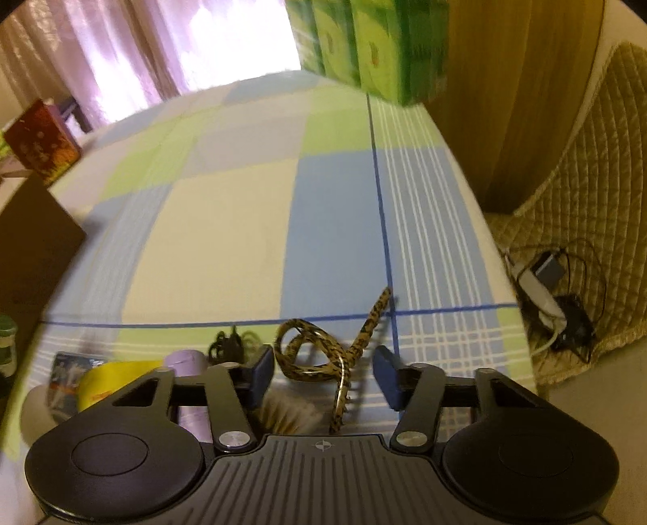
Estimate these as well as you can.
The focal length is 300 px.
[INFO] estimated 3D distance, the point at (243, 127) to the point at (185, 36) (cm): 116
[INFO] estimated 3D distance, the point at (270, 204) to the point at (495, 107) (cm): 56
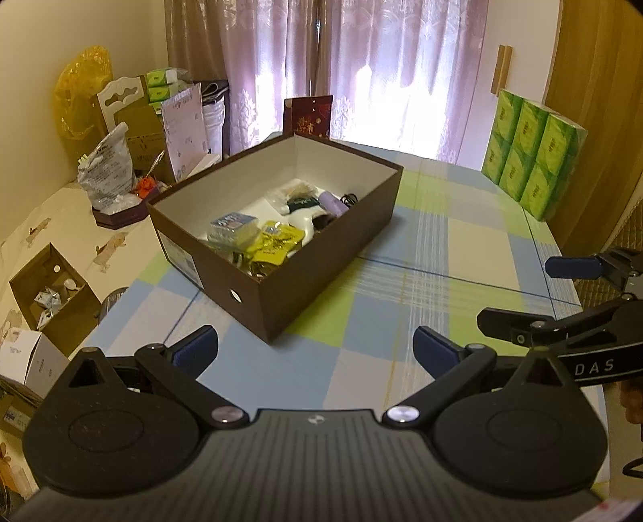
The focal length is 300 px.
[INFO] estimated 3D distance, the point at (343, 446) to the point at (446, 62) (cm): 168
[INFO] estimated 3D distance, the point at (397, 492) to the point at (235, 363) (cm): 34
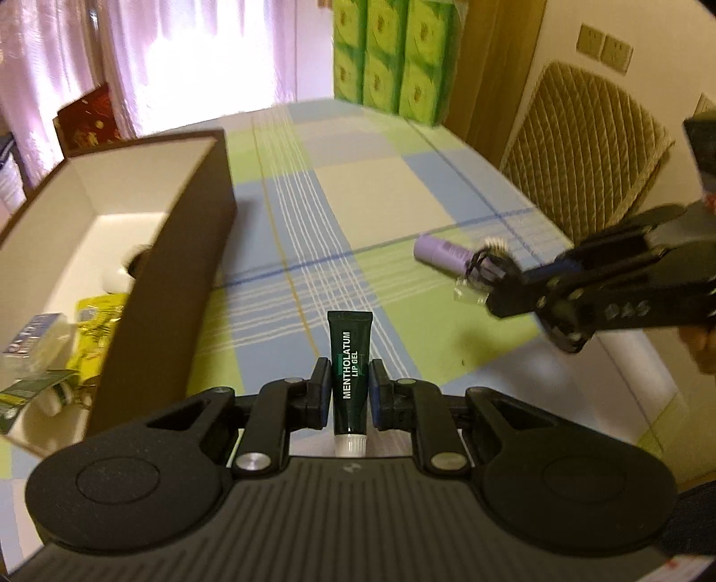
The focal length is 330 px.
[INFO] estimated 3D distance, the point at (242, 88) to the point at (627, 281) (cm): 159
[INFO] estimated 3D distance, the point at (473, 237) to the point at (319, 72) (cm): 109
